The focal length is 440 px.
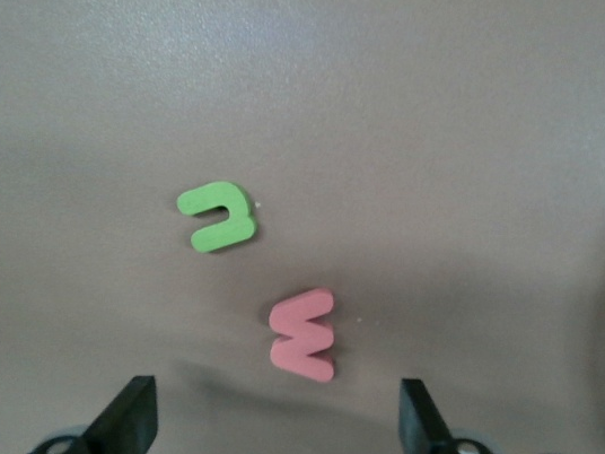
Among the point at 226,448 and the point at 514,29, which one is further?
the point at 226,448

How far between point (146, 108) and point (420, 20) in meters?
0.10

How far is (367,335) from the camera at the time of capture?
6.77 inches

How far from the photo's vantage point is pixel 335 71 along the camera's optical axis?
0.16 meters

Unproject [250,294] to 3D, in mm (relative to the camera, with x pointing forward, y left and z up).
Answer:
(171, 20, -26)

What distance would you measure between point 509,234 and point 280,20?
11.6 centimetres

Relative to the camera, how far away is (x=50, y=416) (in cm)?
18.1

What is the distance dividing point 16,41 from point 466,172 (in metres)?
0.17

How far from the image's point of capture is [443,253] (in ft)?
0.55

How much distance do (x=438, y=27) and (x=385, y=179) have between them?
57mm

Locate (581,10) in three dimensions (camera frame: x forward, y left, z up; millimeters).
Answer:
(153, -100, 77)

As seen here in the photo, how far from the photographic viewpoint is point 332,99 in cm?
16.0

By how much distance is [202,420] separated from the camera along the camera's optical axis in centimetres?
17.9

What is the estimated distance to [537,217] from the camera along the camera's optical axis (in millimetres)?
163

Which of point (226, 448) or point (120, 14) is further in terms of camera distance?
point (226, 448)

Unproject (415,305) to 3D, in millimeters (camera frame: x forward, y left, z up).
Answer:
(170, -44, -31)

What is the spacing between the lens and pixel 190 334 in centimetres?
17.4

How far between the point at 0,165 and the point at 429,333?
178 mm

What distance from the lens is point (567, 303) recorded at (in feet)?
0.55

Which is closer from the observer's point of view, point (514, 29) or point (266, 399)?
point (514, 29)

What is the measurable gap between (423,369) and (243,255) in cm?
8.5
